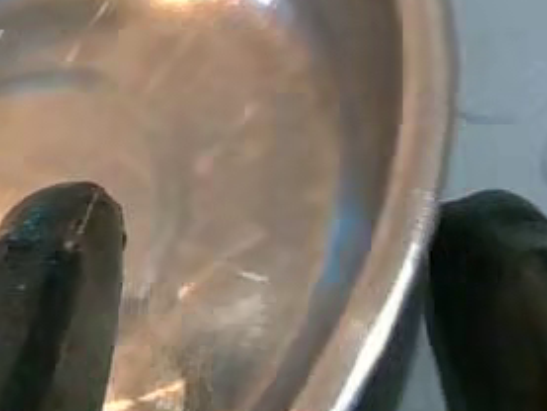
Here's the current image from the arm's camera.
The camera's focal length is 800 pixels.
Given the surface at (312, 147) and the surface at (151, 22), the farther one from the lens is the surface at (151, 22).
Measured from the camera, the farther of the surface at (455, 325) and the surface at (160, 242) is the surface at (160, 242).
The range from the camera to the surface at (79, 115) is 16 cm.
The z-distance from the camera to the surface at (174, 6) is 16 cm.
